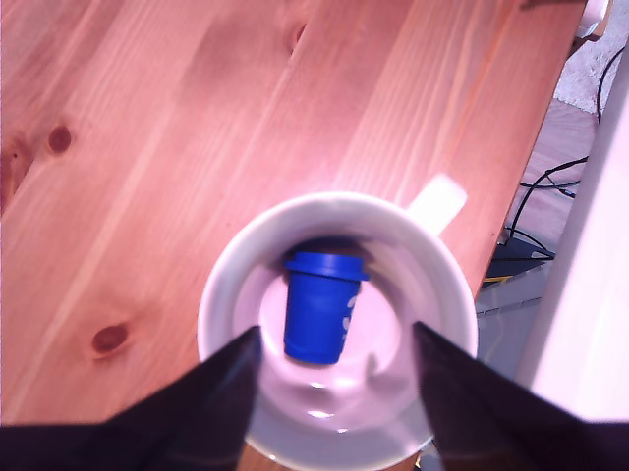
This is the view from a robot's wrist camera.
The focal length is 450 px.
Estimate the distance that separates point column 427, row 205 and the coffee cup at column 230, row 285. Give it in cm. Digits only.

12.1

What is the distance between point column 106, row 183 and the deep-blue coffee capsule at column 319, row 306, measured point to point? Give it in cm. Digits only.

12.6

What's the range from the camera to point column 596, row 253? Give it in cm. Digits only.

20.6

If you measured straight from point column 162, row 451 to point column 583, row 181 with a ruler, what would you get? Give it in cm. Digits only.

23.1

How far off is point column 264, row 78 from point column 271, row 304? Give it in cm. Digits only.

11.8

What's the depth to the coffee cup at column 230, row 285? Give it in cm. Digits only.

14.1

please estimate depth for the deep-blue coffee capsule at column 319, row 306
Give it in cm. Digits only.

17.7

